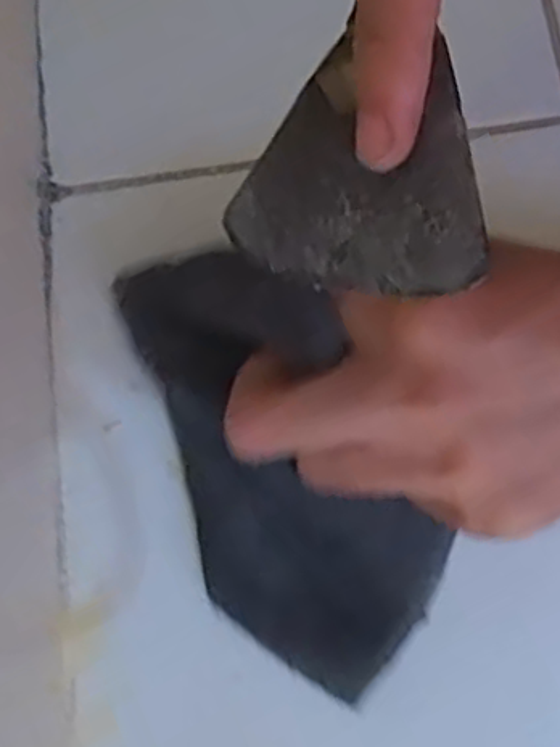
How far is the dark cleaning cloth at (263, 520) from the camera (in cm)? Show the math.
Endpoints: (134, 271), (357, 702)
Physical size ≈ 14.9 cm
Size in the image = √((357 - 134)² + (702 - 271)²) = 485 px
Focal length ≈ 910 px
Depth = focal length · physical size / size in the image = 910 · 14.9 / 485 = 28.0 cm
